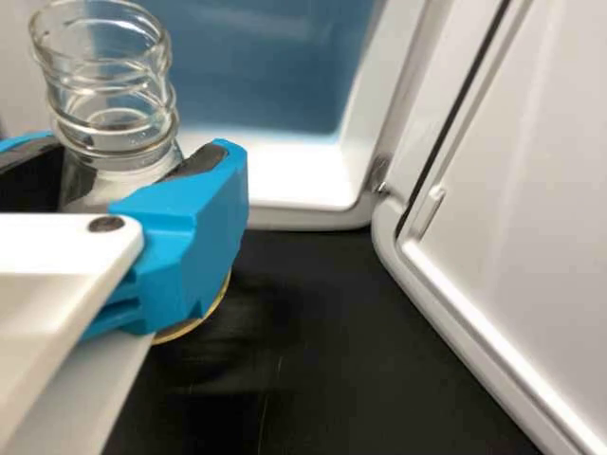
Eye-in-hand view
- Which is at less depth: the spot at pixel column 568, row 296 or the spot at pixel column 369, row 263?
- The spot at pixel column 568, row 296
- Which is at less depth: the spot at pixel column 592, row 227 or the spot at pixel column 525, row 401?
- The spot at pixel column 592, row 227
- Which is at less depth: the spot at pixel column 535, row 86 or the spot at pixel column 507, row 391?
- The spot at pixel column 535, row 86
